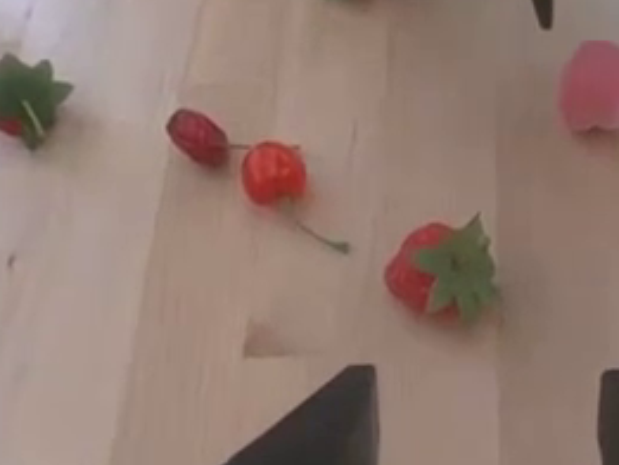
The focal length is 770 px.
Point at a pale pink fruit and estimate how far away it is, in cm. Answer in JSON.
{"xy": [596, 98], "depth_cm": 27.7}
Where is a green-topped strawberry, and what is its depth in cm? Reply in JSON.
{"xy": [22, 93], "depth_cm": 32.9}
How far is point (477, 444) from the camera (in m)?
0.253
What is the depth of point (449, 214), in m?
0.291
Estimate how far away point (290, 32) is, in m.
0.346
